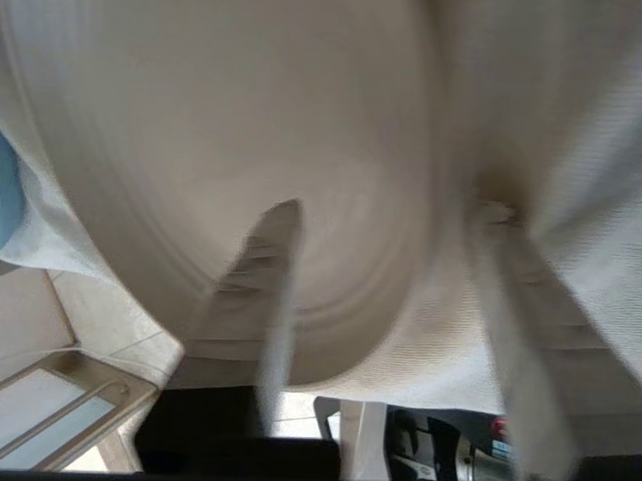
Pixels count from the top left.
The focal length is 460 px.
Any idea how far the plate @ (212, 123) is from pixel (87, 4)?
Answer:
6.5 centimetres
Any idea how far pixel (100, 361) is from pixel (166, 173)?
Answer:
158.6 centimetres
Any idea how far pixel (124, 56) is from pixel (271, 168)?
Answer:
7.6 centimetres
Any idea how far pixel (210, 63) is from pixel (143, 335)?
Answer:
135.0 centimetres
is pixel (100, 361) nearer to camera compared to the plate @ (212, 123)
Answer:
nope
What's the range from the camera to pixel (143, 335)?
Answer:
138.5 centimetres
